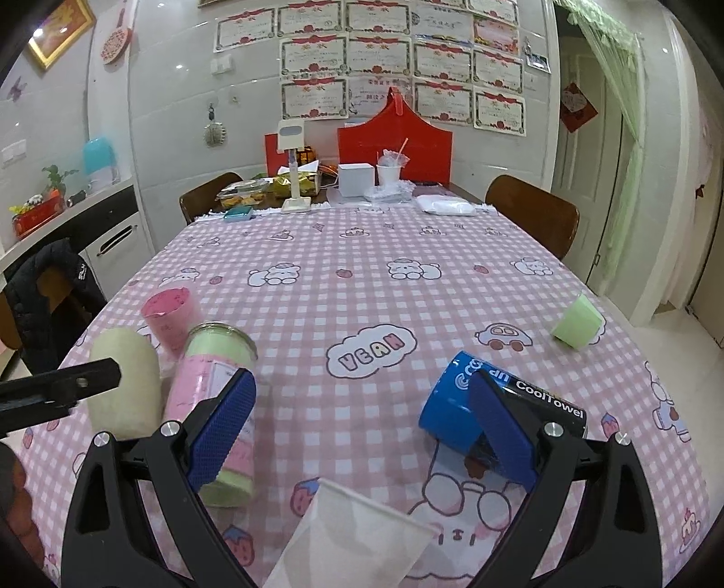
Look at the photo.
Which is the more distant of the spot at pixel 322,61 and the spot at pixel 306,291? spot at pixel 322,61
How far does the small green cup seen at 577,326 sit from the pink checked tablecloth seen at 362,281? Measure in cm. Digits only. 27.9
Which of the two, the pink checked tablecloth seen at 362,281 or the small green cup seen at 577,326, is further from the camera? pink checked tablecloth
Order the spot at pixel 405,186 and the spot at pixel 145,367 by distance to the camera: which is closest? spot at pixel 145,367
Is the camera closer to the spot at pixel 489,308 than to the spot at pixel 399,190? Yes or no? Yes
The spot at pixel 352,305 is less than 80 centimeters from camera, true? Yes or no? Yes
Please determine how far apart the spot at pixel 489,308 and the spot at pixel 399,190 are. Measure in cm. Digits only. 45.8
